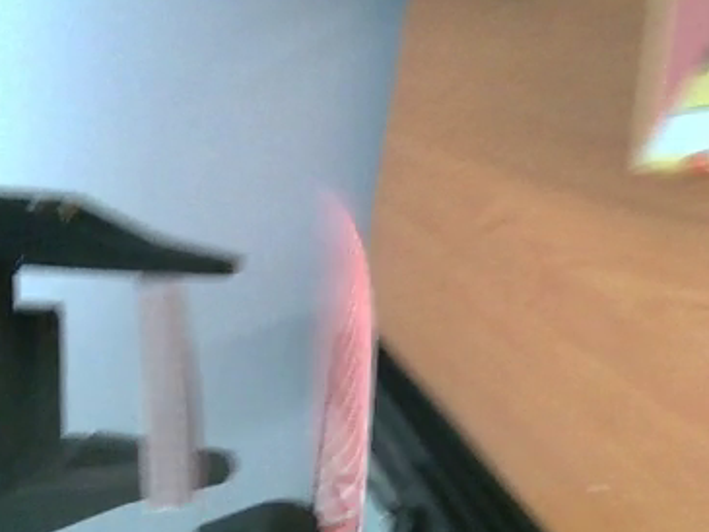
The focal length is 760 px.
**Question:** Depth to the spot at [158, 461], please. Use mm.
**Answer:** Maybe 201 mm.

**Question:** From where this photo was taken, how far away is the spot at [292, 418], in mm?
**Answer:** 730 mm or so.

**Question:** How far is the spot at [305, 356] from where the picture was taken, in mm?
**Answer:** Maybe 713 mm.

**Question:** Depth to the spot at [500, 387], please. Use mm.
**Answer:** Maybe 410 mm.

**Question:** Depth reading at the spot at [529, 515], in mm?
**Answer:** The camera is 386 mm from the spot at [529, 515].

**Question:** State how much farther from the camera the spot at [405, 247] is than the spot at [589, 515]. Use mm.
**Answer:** The spot at [405, 247] sits 221 mm further back.

